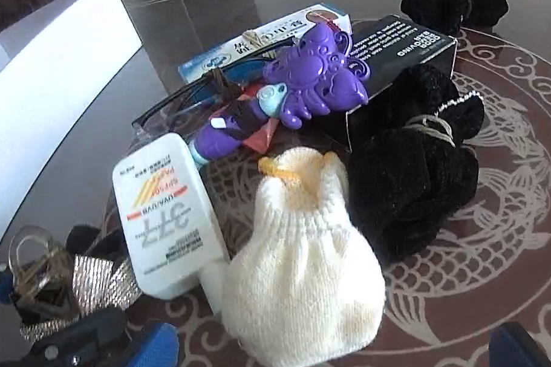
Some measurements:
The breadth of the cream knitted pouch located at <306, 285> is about 0.060 m.
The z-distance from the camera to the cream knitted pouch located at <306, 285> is 0.140 m.
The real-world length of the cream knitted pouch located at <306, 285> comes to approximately 0.086 m.
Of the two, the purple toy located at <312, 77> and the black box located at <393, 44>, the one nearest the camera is the purple toy.
